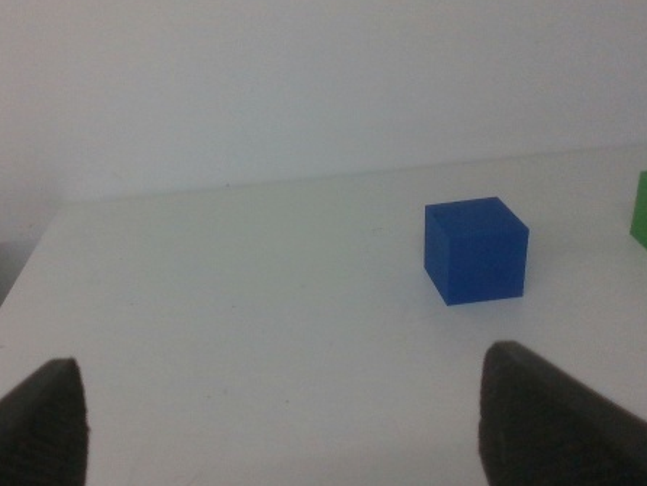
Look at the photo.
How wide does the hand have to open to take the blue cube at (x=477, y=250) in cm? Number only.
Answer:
6.9
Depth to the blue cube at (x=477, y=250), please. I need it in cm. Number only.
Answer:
42.1
